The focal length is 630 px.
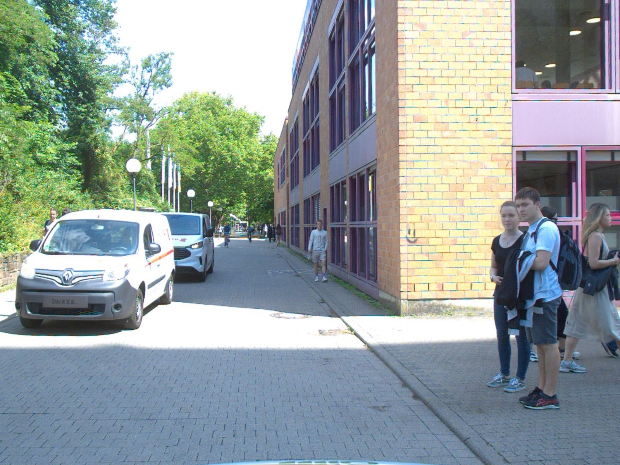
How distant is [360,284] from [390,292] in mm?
3242

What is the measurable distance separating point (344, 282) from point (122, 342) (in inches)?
383

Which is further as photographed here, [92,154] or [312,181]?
[92,154]

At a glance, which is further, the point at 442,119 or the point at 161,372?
the point at 442,119

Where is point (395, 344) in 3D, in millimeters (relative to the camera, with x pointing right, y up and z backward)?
(1149, -1431, -8446)

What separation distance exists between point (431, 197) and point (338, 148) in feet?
26.6

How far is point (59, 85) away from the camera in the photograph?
108 feet

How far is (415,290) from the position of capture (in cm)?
1083

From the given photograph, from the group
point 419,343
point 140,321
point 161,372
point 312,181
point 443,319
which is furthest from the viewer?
point 312,181

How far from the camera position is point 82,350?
7.98 meters

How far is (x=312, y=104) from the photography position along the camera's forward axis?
27.1 m

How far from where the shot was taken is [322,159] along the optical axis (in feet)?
74.1

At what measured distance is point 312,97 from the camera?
27.1 m

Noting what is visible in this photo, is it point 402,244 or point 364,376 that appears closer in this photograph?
point 364,376

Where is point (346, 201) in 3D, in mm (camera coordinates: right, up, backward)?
(1119, 903, -19255)

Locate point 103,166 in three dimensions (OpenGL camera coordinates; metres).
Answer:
(-13.43, 4.12, -40.40)

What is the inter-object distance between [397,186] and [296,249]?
1054 inches

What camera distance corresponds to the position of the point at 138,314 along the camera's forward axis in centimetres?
949

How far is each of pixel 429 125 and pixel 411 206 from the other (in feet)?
4.47

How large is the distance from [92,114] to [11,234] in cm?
1980

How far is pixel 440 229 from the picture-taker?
35.6 ft

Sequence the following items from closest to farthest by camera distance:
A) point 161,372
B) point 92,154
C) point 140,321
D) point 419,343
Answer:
point 161,372
point 419,343
point 140,321
point 92,154

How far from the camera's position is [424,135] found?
1080cm
